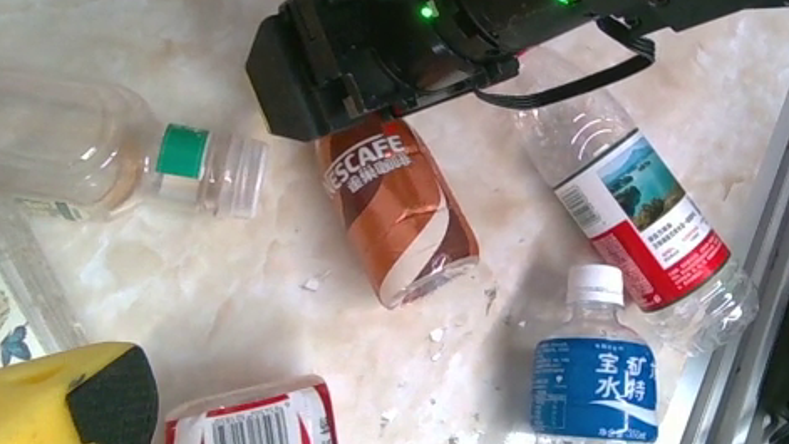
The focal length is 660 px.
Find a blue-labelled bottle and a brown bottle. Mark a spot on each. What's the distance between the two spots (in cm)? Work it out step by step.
Blue-labelled bottle: at (595, 396), depth ≈ 31.7 cm
Brown bottle: at (394, 211), depth ≈ 31.4 cm
Gap in the image plane ≈ 13.1 cm
Depth gap = 31.7 − 31.4 = 0.3 cm
Straight-line distance = √(gap in the image plane² + depth gap²) = √(13.1² + 0.3²) = 13.1 cm
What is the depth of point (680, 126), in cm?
47.9
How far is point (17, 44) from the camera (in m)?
0.338
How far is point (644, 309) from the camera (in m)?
0.379
